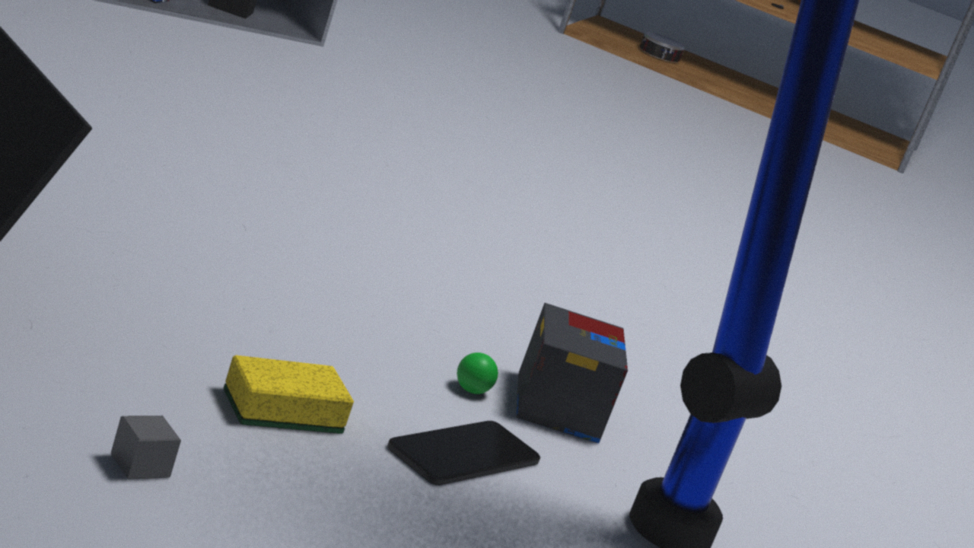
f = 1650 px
Input: Report the depth value at the box at <571, 373>. Reply in plain English.
Output: 1.55 metres or so.
Input: How far is pixel <530, 326> beyond the cube at <145, 447> as seen from the camera? Reply in plain English.
Output: Around 0.55 metres, I think.
Input: Using depth, how far is pixel <670, 519> from the cube at <145, 447>? Reply in plain English.
Output: Close to 0.45 metres.
Input: please estimate depth for the sponge at <288, 395>
Reply in plain English.
Output: Close to 1.39 metres.
Input: Need to know if pixel <670, 519> is further from the camera than pixel <616, 79>.
Output: nope
Input: 2 metres — is the phone at <463, 452> closer than that to the camera?
Output: yep
Input: Depth estimate for pixel <755, 310>, please. Reply in plain English.
Output: 1.37 metres.
